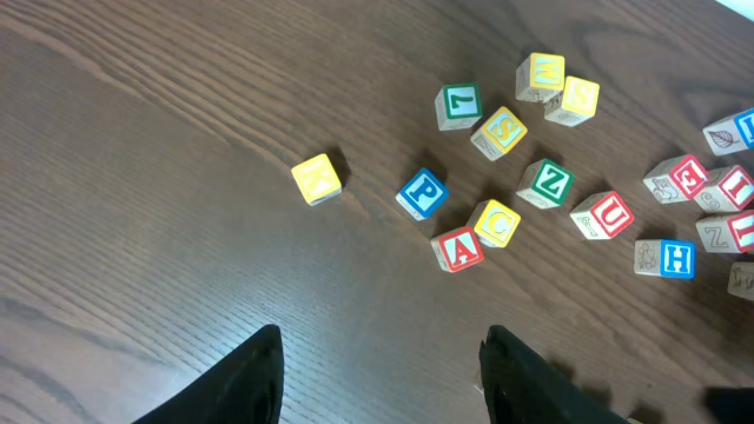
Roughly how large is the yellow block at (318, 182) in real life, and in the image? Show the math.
Real size ≈ 3.3 cm
Edges: (307, 160), (326, 197)
Size in pixels = √((326 - 307)² + (197 - 160)²) = 42 px
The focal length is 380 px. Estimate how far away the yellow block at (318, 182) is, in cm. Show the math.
Distance from the camera = focal length × real size / size in pixels = 380 × 3.3 / 42 = 29.9 cm
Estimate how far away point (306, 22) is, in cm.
34.6
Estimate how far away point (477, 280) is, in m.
0.335
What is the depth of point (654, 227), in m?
0.351
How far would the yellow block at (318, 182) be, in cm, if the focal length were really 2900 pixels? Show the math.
Distance from the camera = focal length × real size / size in pixels = 2900 × 3.3 / 42 = 227.9 cm
